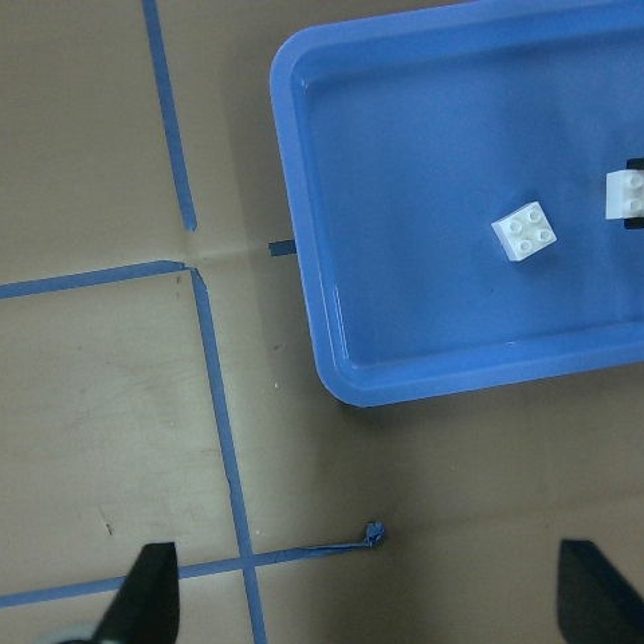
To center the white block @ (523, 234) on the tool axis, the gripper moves 13.0 cm right and 8.9 cm up.
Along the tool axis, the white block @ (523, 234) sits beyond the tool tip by 30.2 cm.
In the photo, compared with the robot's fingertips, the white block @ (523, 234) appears higher.
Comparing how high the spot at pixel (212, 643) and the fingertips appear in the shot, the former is lower.
